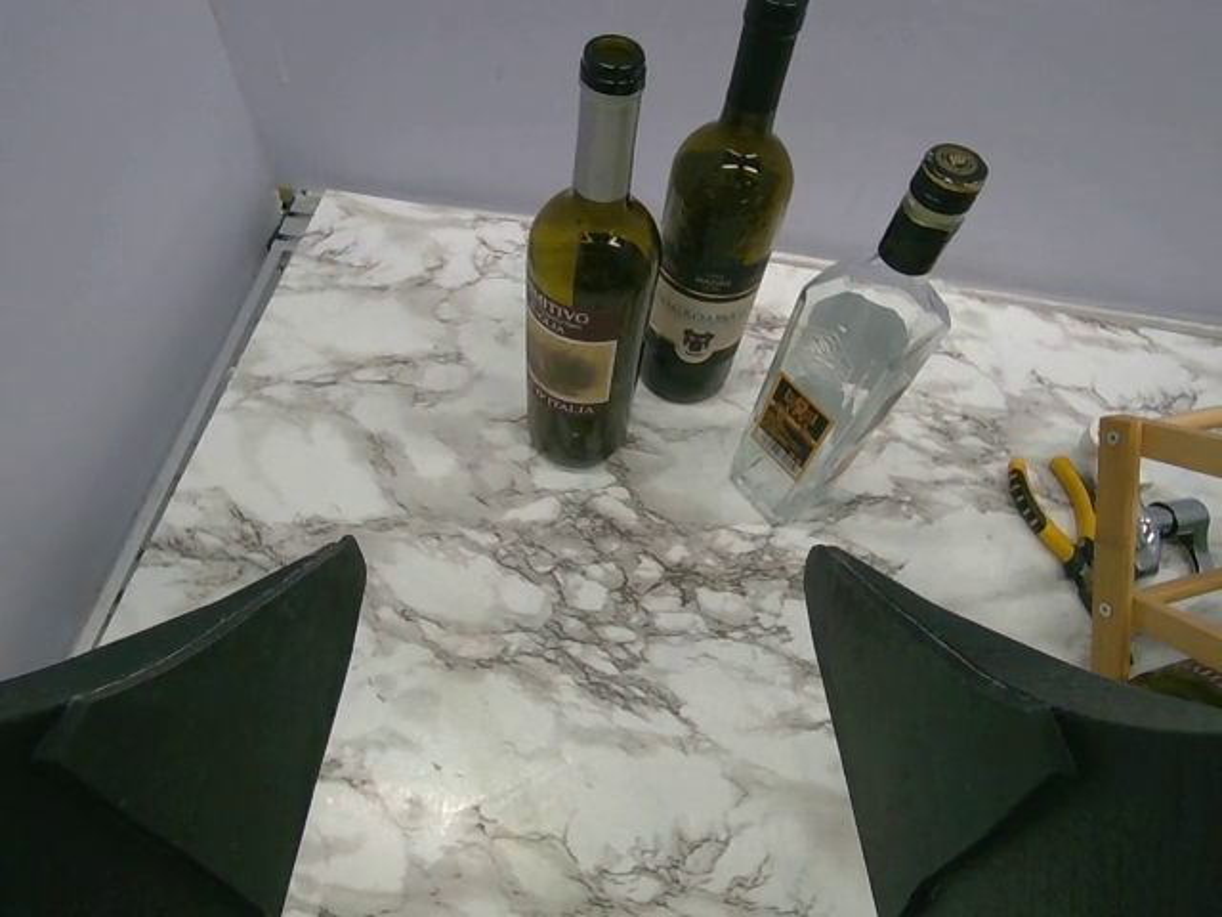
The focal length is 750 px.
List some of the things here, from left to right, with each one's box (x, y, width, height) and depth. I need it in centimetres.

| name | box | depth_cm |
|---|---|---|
| green glass wine bottle | [525, 34, 136, 434] | 38.3 |
| green glass wine bottle | [642, 0, 166, 403] | 42.5 |
| clear glass bottle | [731, 143, 256, 379] | 38.4 |
| yellow pliers | [1008, 455, 88, 158] | 53.8 |
| wooden rack | [1090, 407, 132, 273] | 37.5 |

